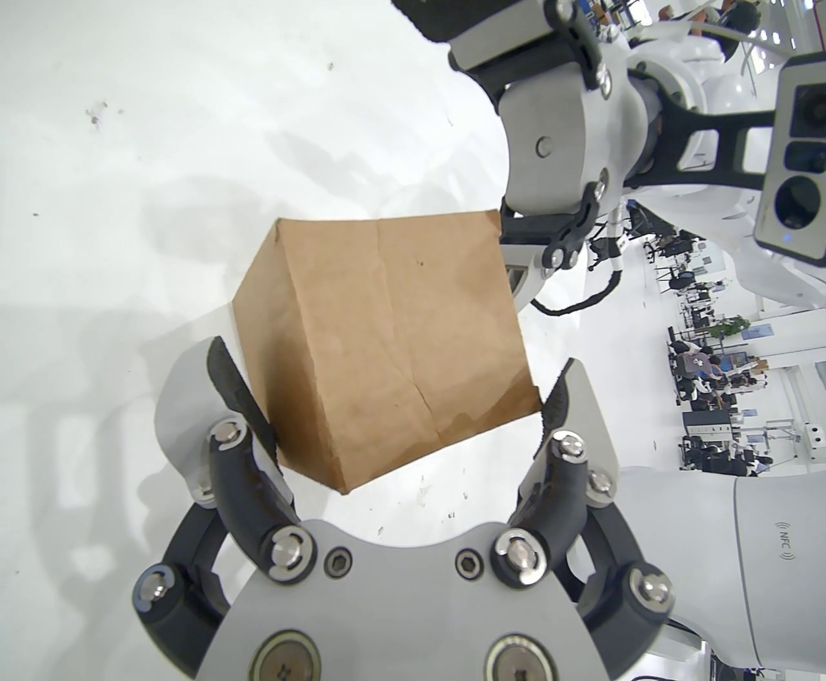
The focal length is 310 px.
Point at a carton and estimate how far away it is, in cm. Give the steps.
Position in the image: (388, 341)
Opposite edges: (355, 221), (411, 461)
Size in the image = sqrt((411 - 355)^2 + (461 - 221)^2) = 246 px
Real size: about 7.6 cm
Distance = focal length * real size / size in the image = 310 * 7.6 / 246 = 9.6 cm
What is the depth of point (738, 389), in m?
4.257
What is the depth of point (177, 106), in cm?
14.8
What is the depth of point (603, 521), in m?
0.074
